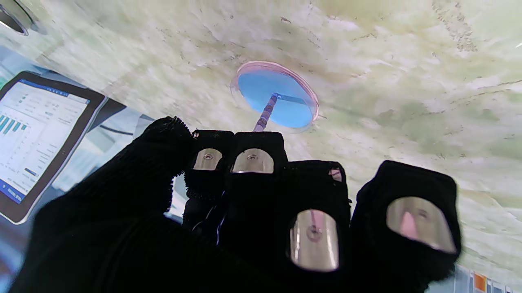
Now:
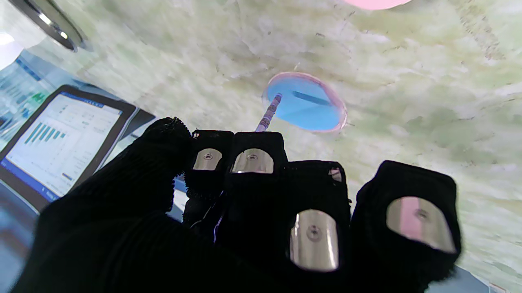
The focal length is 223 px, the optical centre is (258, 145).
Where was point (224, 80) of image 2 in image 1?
[190, 68]
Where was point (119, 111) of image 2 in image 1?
[86, 100]
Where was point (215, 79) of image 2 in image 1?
[181, 67]
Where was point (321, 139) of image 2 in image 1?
[295, 131]
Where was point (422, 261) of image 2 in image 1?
on the gripper
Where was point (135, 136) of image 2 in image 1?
[107, 128]
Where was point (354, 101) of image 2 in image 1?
[325, 93]
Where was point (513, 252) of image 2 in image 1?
[477, 238]
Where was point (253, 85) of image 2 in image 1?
[221, 74]
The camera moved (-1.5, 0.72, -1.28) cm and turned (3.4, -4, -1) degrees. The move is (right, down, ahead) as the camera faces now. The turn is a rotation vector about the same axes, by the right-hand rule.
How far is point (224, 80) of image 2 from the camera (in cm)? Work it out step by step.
In image 1: (190, 68)
Lens distortion: small
With the camera's turn undone = (190, 68) rotated by (-3.4, 4, 1) degrees = (209, 83)
Disparity in x = 209 - 224 = -15 px
Pixels from centre = 209 - 258 = -49 px
Depth = (focal length · move right - pixels from centre · move ahead) / disparity = (223 · (-1.5) - (-49) · (-1.28)) / (-15) = (-334.5 - 62.72) / (-15) = -397.22 / (-15) = 26.5 cm
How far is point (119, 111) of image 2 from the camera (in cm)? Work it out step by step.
In image 1: (86, 100)
Lens distortion: small
With the camera's turn undone = (86, 100) rotated by (-3.4, 4, 1) degrees = (112, 113)
Disparity in x = 112 - 119 = -7 px, too small to triangulate
Estimated depth ≈ 71.0 cm
